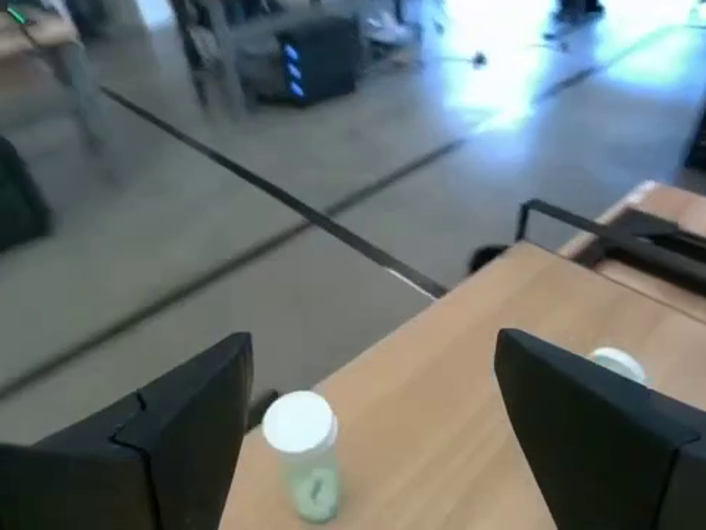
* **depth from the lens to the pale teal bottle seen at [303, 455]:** 16.7 cm
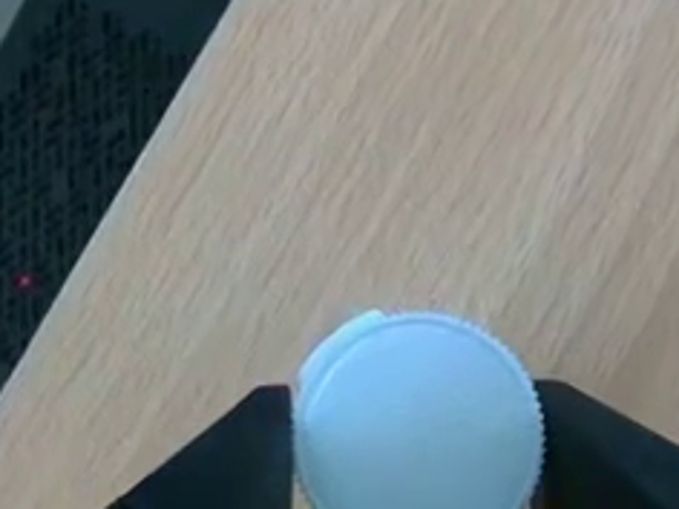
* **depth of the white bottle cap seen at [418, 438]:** 9.5 cm
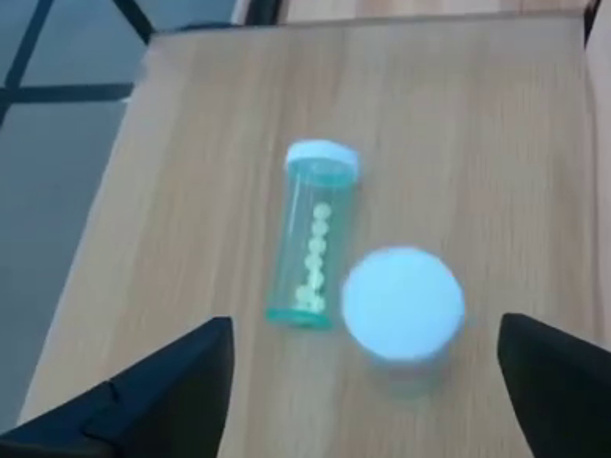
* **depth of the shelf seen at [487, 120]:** 19.2 cm
